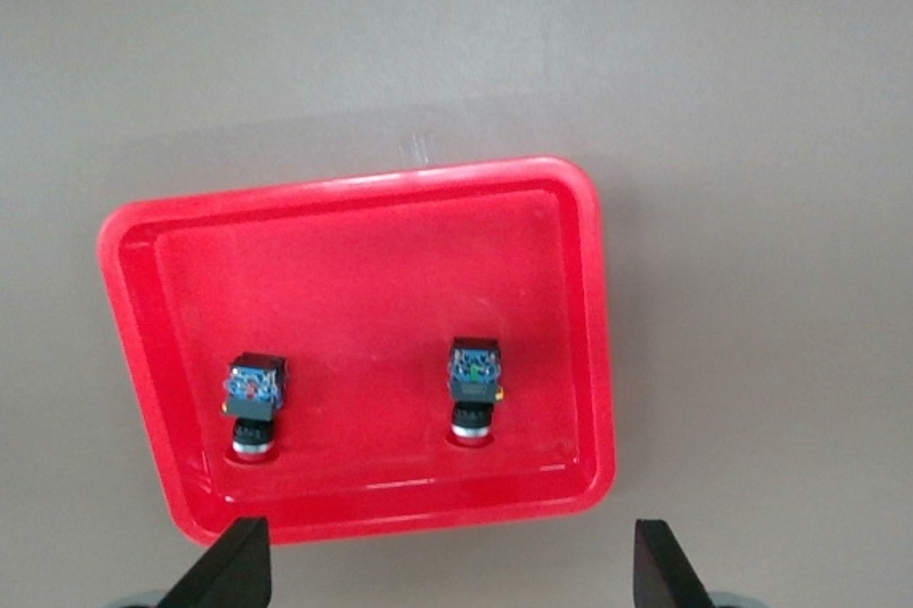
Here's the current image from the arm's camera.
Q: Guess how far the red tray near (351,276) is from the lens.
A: 44.1 cm
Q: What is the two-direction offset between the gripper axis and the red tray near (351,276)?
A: Left 9.1 cm / up 5.3 cm
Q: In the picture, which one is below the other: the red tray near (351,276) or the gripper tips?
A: The gripper tips
